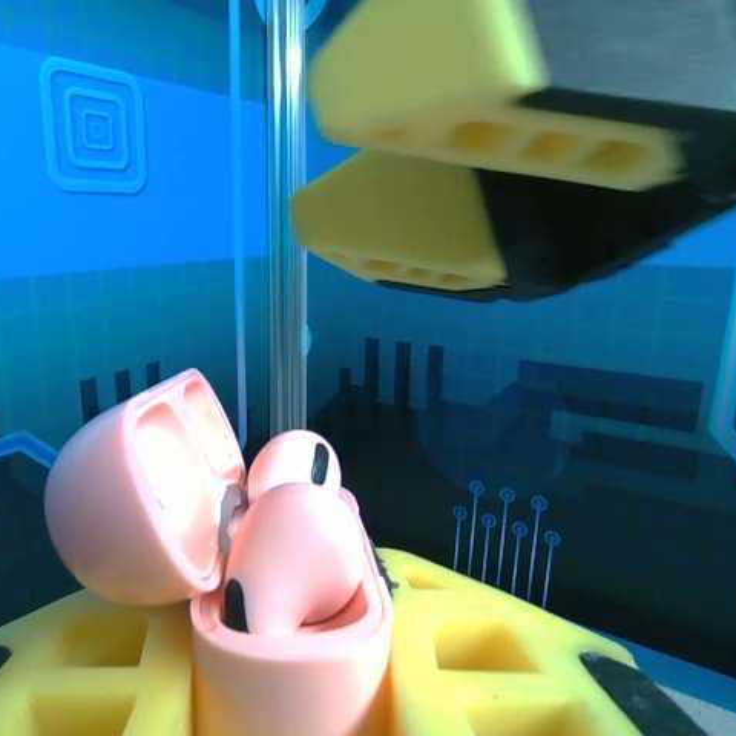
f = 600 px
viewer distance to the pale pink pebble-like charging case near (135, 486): 5.8 centimeters
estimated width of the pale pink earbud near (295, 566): 1.4 centimeters
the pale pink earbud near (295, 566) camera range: 6.0 centimeters
